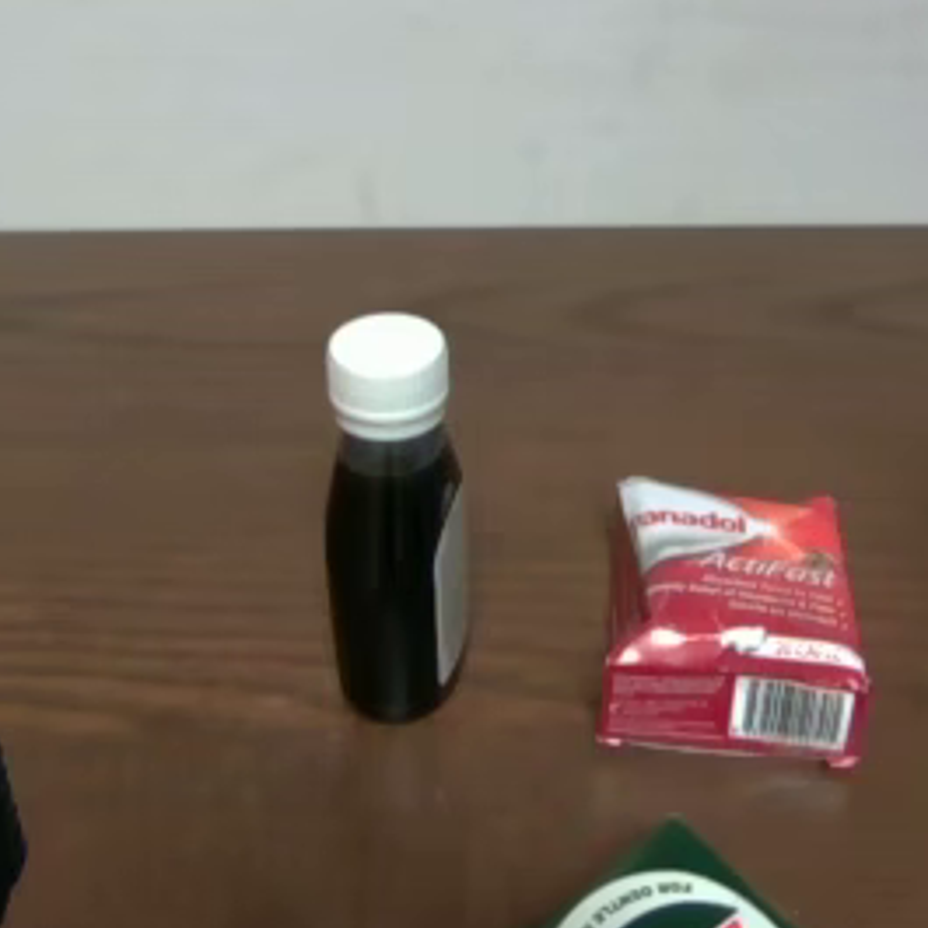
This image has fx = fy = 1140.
Q1. Give your best guess for how wide the bottle is. [cm]
A1. 3.6 centimeters

